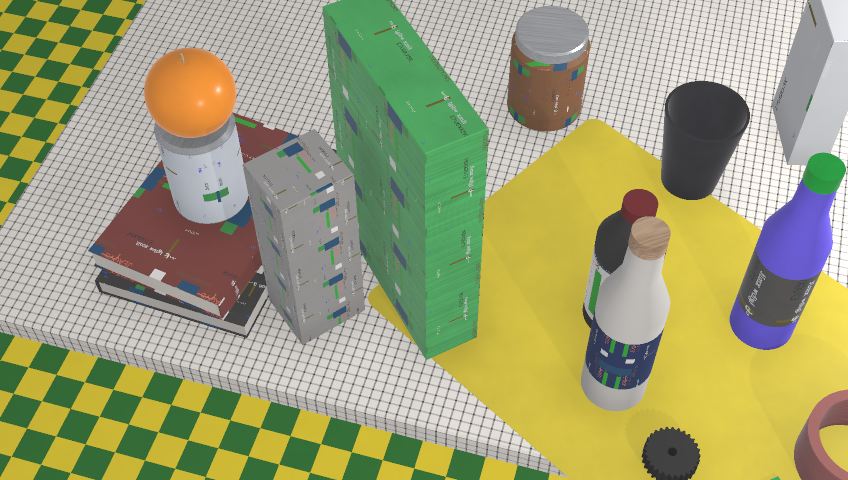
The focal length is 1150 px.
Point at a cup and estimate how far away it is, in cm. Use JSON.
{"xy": [702, 119], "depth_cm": 119.2}
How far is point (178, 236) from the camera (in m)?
1.119
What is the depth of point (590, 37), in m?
1.350
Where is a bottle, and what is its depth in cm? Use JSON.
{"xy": [628, 321], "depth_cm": 94.0}
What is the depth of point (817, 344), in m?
1.096
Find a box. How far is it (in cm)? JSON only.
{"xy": [307, 234], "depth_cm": 97.8}
